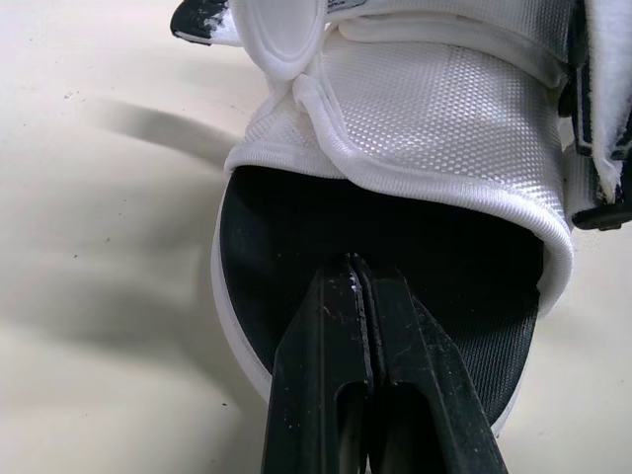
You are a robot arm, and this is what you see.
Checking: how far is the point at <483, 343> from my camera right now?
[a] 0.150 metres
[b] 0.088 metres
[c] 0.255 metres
[b]
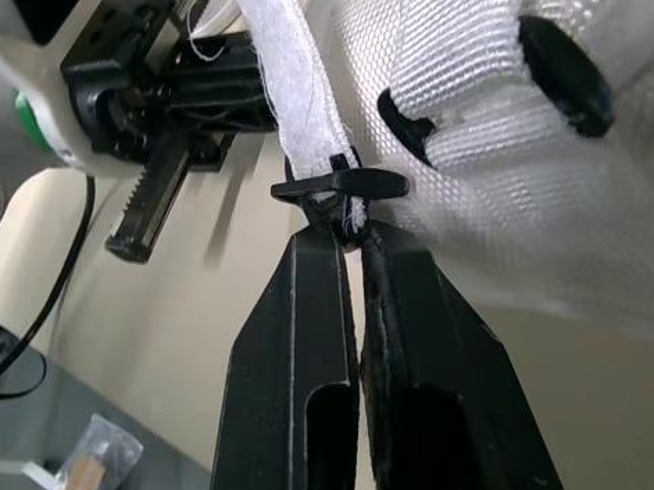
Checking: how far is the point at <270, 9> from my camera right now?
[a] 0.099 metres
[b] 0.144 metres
[a]
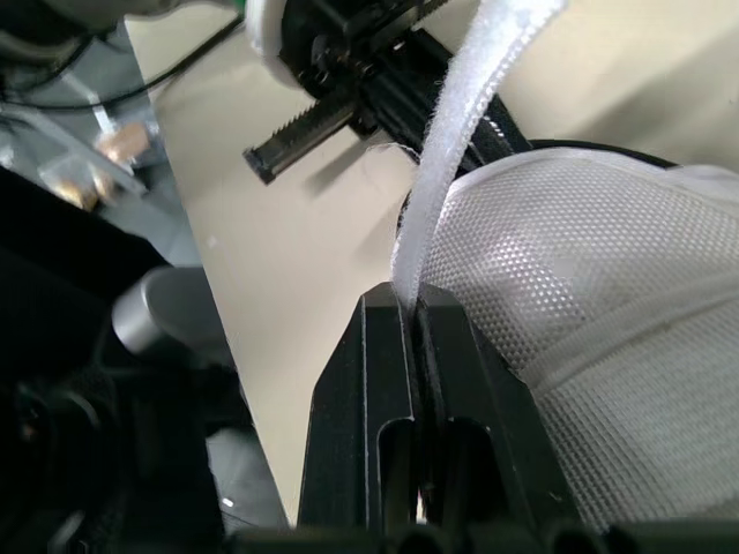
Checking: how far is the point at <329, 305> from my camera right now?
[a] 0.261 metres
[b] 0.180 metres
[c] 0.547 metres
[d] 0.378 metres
[b]
